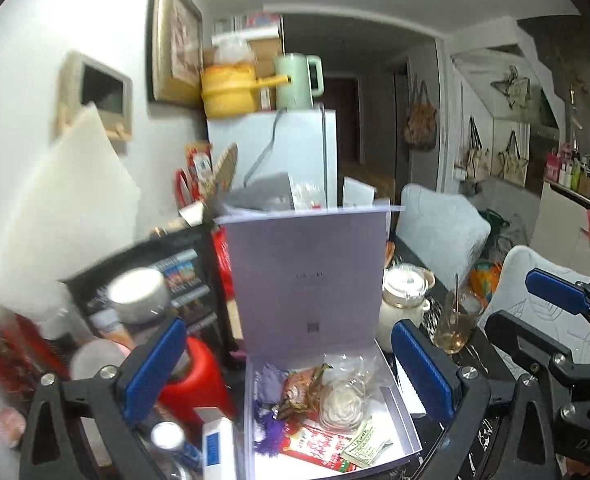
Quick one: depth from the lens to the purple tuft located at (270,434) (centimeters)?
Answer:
27.7 centimeters
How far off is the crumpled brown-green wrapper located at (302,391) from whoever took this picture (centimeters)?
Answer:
27.9 centimeters
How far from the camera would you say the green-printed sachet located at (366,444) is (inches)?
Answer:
9.9 inches
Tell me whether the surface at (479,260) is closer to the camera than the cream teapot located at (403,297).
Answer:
Nope
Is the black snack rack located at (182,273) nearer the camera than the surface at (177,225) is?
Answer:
Yep
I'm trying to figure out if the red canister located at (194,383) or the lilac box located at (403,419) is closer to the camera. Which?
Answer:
The red canister
